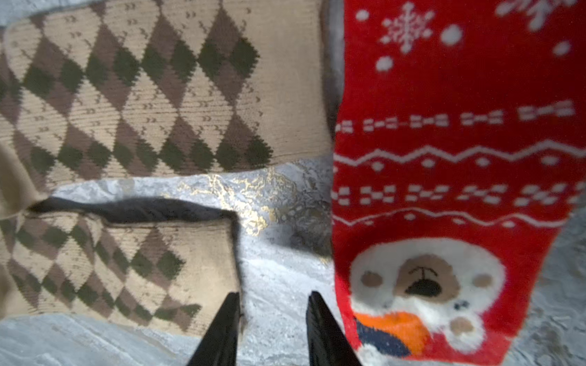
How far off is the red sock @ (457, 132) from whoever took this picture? Approx. 89 mm.
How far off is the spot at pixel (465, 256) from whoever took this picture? Approx. 106 mm.
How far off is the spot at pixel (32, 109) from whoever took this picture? Approx. 103 mm.
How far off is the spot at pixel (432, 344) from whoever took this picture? Approx. 117 mm.
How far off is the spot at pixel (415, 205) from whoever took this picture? Approx. 98 mm.
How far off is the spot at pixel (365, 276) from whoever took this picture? Approx. 110 mm.
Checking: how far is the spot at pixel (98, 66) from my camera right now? Approx. 96 mm.
